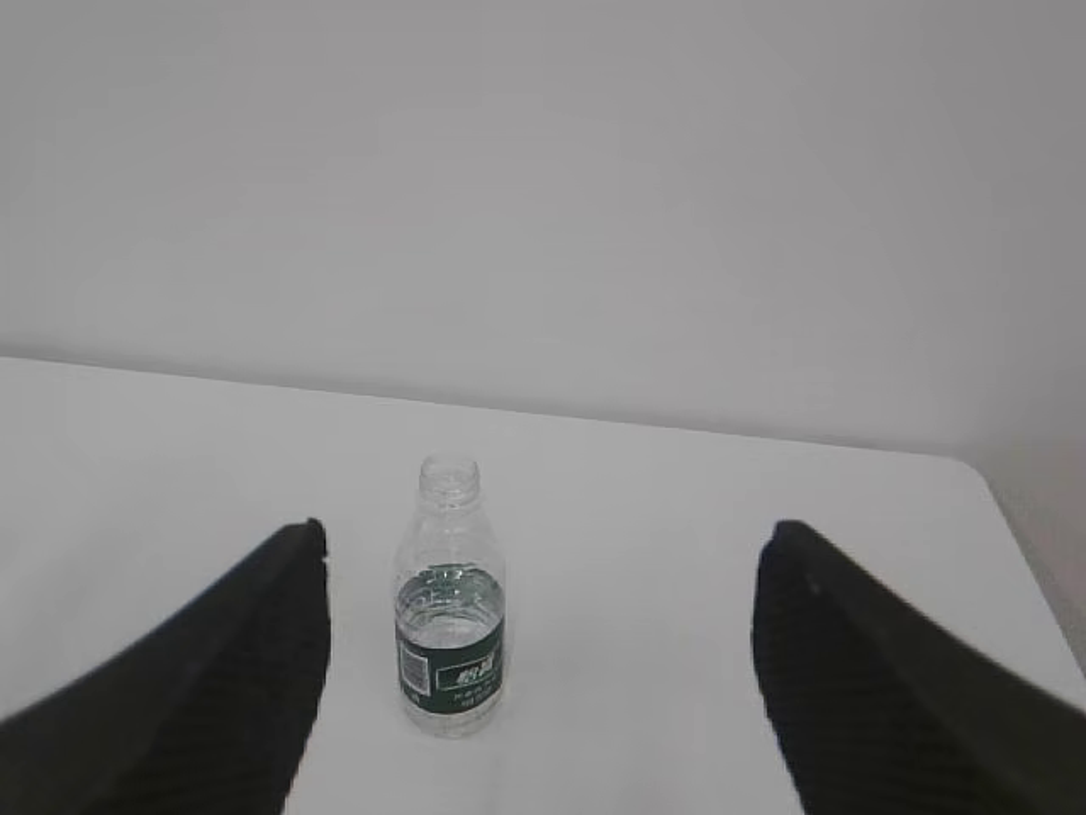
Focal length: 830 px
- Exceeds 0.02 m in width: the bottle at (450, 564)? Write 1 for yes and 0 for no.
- 1
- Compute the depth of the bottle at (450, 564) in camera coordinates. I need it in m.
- 0.418 m.
